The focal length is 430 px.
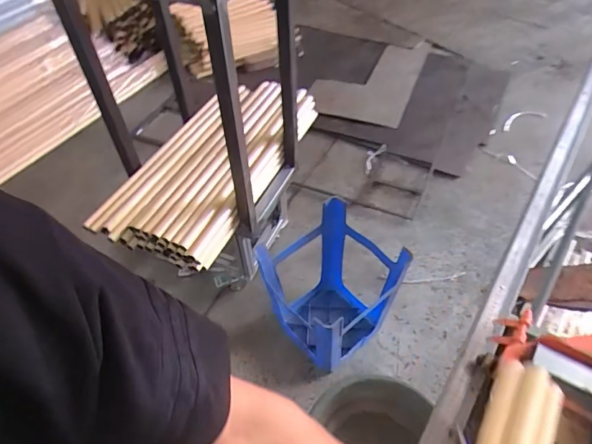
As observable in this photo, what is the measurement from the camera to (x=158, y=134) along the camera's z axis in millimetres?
2604

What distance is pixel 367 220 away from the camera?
189.6 centimetres

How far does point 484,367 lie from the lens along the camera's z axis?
74.8 centimetres

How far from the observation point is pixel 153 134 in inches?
103.81

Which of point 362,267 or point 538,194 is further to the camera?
point 362,267

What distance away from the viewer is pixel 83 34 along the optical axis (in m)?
0.973

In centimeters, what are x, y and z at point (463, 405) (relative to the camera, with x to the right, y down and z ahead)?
(28.0, 30.6, 72.2)

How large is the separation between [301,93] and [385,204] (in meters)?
0.658

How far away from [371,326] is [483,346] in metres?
0.685

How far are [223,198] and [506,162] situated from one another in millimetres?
1559

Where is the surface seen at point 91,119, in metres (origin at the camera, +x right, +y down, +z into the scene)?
(-1.230, -0.615, 2.573)

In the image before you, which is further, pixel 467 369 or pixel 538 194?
pixel 538 194

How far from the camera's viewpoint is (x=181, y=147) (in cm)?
172.1

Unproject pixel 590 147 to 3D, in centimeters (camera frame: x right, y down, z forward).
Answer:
(111.3, -28.3, 164.0)

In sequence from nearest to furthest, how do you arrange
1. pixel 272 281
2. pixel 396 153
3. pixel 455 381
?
1. pixel 455 381
2. pixel 272 281
3. pixel 396 153

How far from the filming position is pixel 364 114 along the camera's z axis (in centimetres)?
261.1

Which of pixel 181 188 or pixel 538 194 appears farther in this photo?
pixel 181 188

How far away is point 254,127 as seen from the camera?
75.05 inches

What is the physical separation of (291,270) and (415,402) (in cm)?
61.0

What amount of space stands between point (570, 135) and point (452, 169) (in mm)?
1061

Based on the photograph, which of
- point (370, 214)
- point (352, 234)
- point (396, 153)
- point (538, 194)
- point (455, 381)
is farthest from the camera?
point (396, 153)

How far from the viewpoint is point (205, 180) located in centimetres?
157.7

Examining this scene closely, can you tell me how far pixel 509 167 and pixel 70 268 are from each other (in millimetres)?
2281
